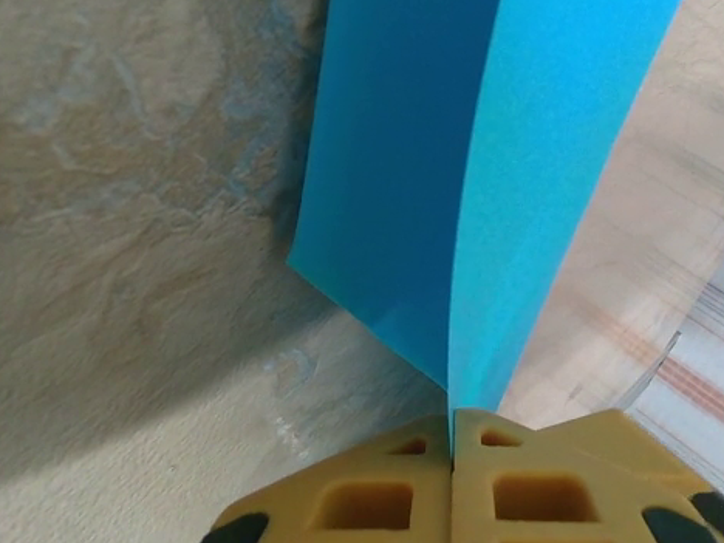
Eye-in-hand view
[INFO] range to the teal paper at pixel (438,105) from gripper tips: 2.2in
